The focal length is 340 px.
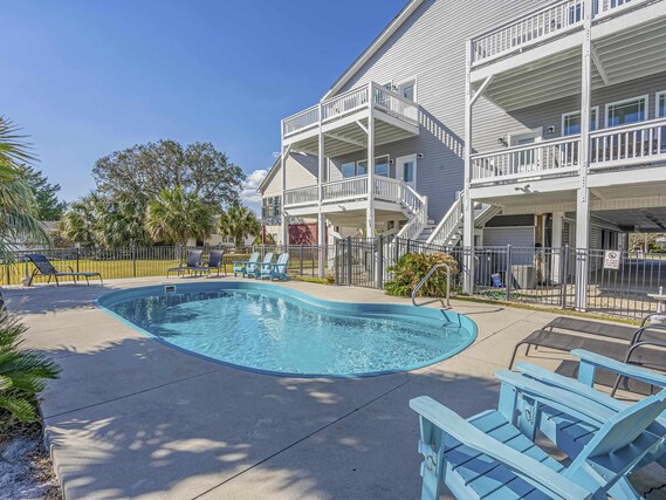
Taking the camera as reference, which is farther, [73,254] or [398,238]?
[73,254]

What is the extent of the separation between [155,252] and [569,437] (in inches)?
783

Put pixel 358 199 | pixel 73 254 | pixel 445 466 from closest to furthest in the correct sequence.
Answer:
pixel 445 466 < pixel 358 199 < pixel 73 254

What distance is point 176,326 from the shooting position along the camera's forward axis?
830 centimetres

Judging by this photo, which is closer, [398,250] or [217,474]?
[217,474]

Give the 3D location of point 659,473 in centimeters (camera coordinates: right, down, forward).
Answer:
(228, 156, 227)

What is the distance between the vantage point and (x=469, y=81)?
10.5 m

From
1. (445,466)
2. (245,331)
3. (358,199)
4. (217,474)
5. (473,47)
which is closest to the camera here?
(445,466)

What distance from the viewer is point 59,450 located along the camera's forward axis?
2644 mm

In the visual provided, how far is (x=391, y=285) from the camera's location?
398 inches

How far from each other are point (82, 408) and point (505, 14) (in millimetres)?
16651

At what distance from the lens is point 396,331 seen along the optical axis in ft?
24.4

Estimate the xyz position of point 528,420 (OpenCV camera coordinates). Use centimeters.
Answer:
(131, 114, 222)

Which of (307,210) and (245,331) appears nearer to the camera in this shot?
(245,331)

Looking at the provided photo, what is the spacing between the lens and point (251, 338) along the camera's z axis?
7190 mm

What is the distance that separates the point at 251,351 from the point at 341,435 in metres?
3.93

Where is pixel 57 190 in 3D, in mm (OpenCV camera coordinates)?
(-43420, -9452, 55632)

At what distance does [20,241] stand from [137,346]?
234 centimetres

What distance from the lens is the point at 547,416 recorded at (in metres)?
2.20

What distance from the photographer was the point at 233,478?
2305mm

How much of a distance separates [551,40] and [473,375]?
9950 millimetres

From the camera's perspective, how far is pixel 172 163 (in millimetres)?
37946

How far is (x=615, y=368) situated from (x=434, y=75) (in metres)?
15.5
